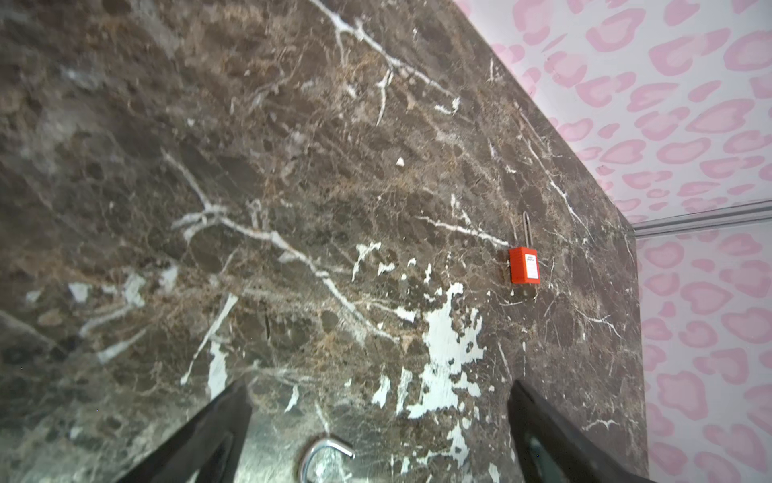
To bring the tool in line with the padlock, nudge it right.
